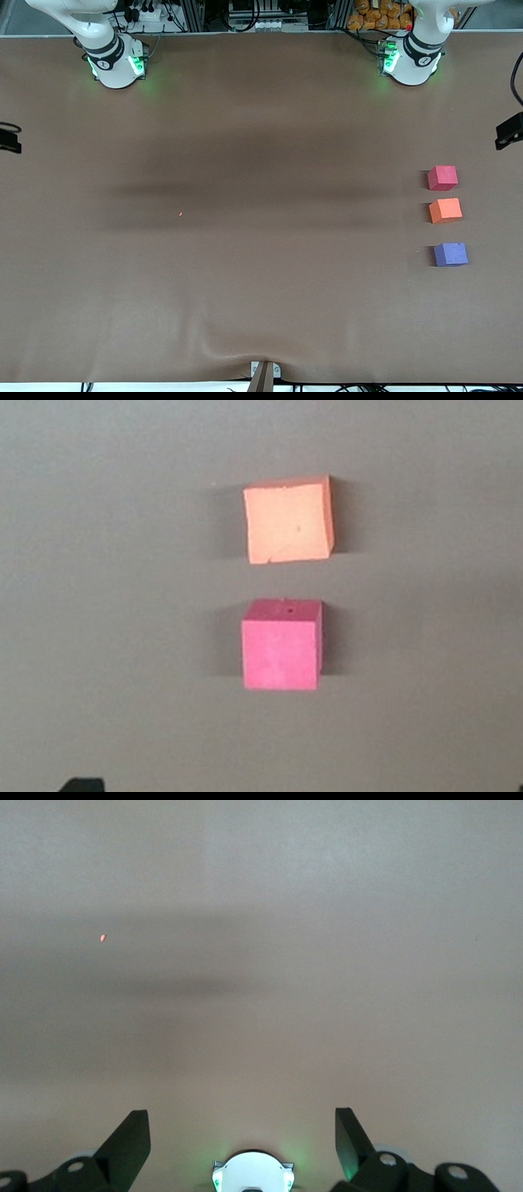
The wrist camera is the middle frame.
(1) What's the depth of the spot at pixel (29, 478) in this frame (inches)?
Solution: ~24.5 in
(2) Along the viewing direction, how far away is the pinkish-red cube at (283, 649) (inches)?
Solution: ~22.4 in
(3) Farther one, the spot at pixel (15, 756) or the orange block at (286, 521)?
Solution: The spot at pixel (15, 756)
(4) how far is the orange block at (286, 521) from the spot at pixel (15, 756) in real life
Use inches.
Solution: ~14.3 in
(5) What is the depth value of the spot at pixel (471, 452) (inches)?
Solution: ~21.9 in
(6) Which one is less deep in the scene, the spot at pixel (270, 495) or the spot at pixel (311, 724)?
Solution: The spot at pixel (270, 495)
